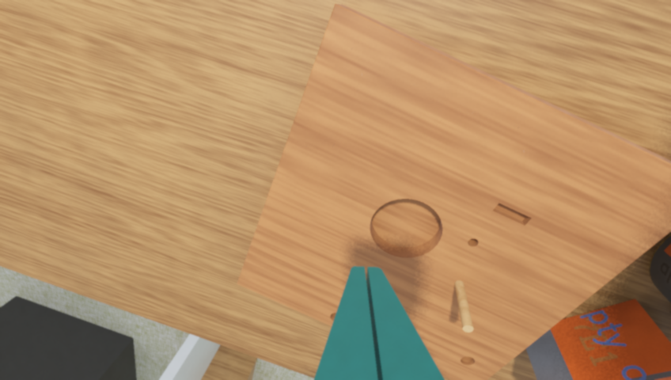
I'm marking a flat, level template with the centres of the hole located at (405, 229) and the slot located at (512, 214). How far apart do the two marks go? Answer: 60 mm
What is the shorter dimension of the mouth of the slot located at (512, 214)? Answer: 6 mm
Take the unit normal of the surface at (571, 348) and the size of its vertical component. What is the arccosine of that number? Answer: 90°
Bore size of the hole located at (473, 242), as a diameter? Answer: 6 mm
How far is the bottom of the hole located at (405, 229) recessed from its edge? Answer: 11 mm
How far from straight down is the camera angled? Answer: 30°
